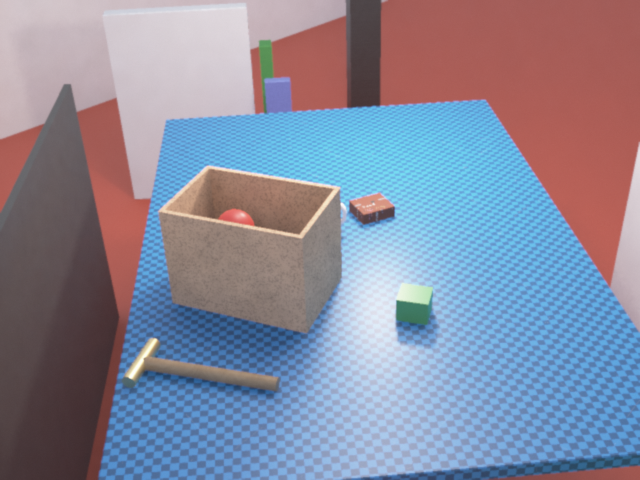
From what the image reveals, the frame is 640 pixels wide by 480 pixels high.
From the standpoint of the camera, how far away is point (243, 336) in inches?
61.63

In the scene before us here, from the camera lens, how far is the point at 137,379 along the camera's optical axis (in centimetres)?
145.0

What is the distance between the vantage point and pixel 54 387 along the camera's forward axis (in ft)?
6.528

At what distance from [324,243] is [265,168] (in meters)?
0.639

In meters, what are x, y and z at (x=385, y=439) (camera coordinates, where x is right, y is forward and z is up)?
(0.108, 1.329, -0.330)

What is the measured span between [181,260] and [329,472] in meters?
0.540

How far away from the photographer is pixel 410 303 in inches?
61.45

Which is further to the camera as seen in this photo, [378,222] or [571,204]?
[571,204]

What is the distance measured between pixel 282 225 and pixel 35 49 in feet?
9.601

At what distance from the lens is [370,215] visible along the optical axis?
6.211 feet

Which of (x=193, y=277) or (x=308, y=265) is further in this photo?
(x=193, y=277)

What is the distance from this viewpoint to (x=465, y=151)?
7.245 ft

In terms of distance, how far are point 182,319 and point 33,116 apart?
118.11 inches

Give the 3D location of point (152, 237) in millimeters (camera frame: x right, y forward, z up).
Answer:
(-392, 1882, 6)

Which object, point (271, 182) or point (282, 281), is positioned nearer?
point (282, 281)

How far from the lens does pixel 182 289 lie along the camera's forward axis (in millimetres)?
1633

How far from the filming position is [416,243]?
1826mm
